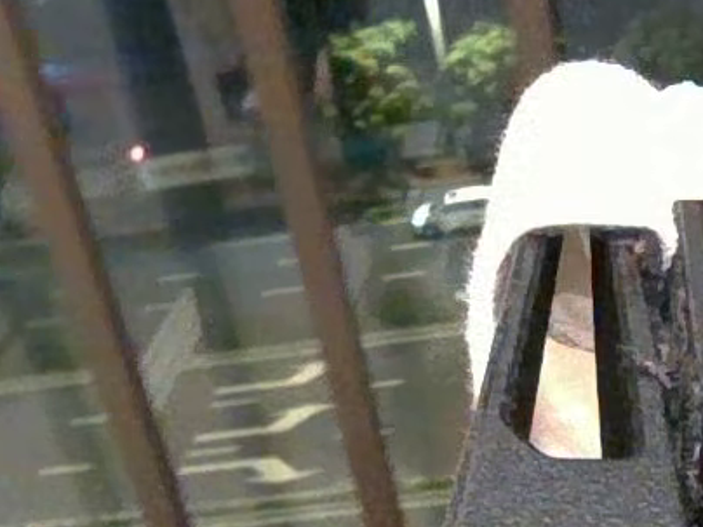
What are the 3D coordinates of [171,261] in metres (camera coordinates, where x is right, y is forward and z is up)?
(-0.094, 0.635, 0.003)

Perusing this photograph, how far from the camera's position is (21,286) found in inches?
25.87

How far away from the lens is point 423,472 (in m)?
0.685

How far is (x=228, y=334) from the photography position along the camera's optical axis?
25.85 inches

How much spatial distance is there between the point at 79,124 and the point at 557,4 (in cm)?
25.1

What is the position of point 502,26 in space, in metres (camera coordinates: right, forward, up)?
(0.072, 0.533, 0.114)

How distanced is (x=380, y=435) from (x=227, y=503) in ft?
0.380

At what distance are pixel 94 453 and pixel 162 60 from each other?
263 mm

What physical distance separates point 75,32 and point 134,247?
0.122 metres

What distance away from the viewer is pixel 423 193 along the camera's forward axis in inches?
23.14

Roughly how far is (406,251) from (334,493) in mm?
180

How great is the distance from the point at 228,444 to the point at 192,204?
6.37 inches

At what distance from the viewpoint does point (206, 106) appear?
1.913 feet

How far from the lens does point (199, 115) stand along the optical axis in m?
0.586

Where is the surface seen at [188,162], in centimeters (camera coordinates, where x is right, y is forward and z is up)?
(-8.2, 60.0, 5.3)

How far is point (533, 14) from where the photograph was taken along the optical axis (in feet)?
1.709

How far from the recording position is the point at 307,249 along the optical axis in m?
0.611

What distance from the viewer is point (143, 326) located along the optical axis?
26.05 inches
